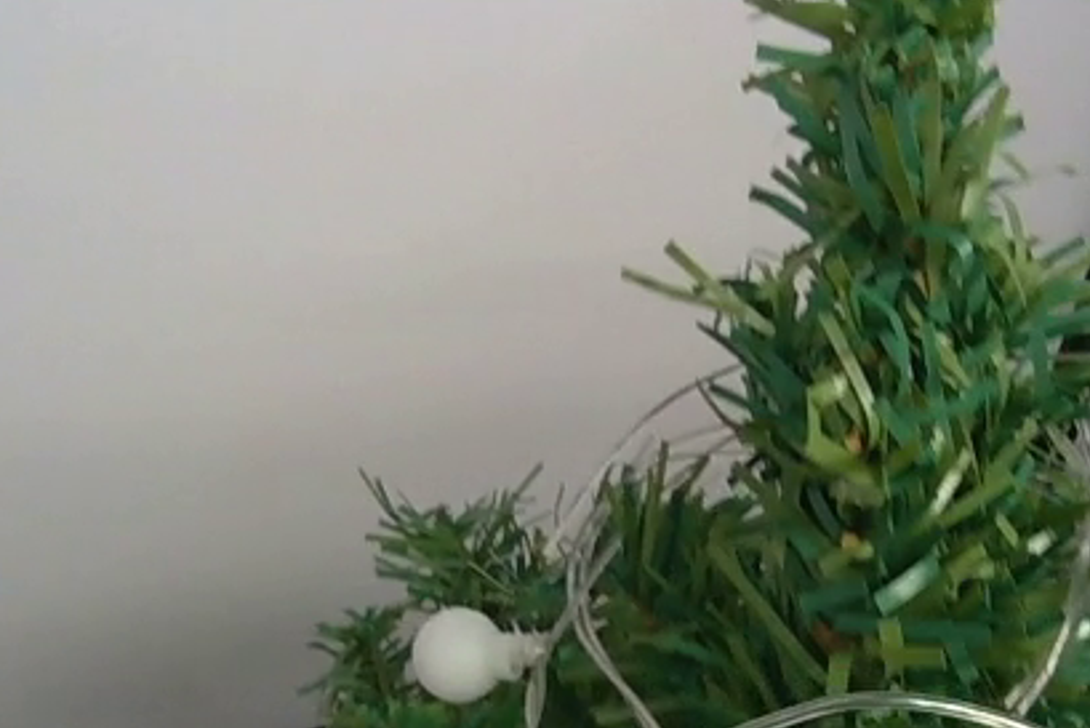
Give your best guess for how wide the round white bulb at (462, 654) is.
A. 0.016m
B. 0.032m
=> A
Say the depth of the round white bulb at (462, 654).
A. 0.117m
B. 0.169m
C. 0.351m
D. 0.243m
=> B
